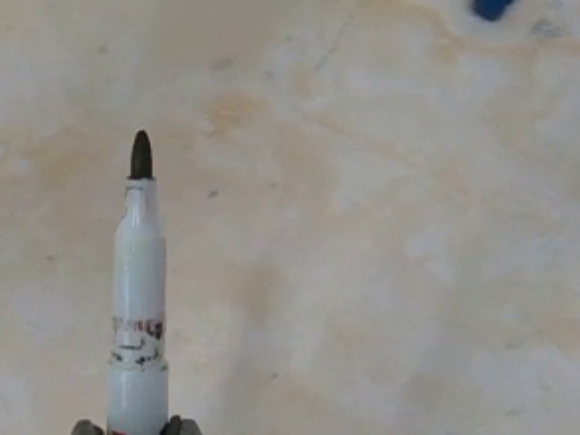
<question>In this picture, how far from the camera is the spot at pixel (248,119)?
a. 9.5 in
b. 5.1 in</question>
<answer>a</answer>
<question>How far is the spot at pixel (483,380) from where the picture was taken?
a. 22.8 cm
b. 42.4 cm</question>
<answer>a</answer>
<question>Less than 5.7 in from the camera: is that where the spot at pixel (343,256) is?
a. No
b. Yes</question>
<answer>a</answer>
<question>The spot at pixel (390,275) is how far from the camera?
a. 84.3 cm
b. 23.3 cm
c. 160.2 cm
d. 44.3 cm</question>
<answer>b</answer>
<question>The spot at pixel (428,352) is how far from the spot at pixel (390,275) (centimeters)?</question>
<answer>2.3 cm</answer>
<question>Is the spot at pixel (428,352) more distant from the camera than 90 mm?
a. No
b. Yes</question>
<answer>b</answer>
